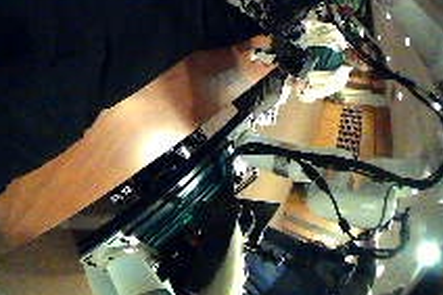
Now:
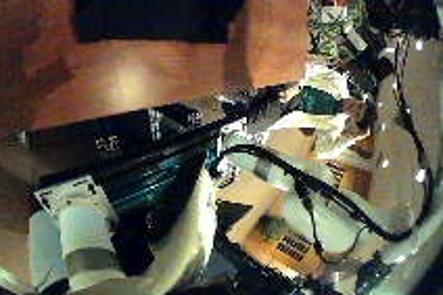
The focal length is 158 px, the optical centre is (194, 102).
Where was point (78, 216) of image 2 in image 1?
[123, 269]
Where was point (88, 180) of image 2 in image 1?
[119, 236]
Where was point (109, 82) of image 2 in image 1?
[94, 164]
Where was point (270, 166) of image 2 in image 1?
[289, 164]
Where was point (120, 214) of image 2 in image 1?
[157, 247]
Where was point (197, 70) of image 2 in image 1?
[182, 102]
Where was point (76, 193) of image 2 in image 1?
[113, 248]
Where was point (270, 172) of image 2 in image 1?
[290, 170]
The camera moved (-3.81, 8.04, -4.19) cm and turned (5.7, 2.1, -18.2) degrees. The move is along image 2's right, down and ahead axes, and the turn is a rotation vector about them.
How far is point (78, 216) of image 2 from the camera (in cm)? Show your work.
In image 1: (123, 269)
Lens distortion: too large to triangulate
Estimated depth ≈ 20.8 cm
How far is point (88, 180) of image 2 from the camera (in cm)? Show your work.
In image 1: (119, 236)
Lens distortion: too large to triangulate
Estimated depth ≈ 24.8 cm
